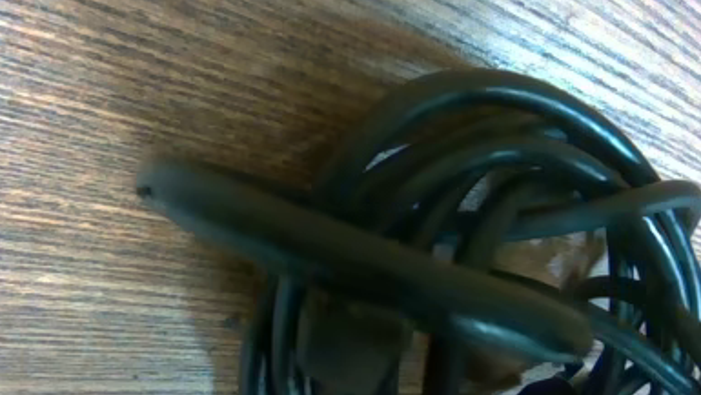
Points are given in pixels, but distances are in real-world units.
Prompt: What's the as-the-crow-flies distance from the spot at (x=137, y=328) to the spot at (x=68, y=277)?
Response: 0.6 inches

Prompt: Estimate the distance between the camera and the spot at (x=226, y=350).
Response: 4.5 inches

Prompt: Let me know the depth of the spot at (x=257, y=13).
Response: 3.6 inches

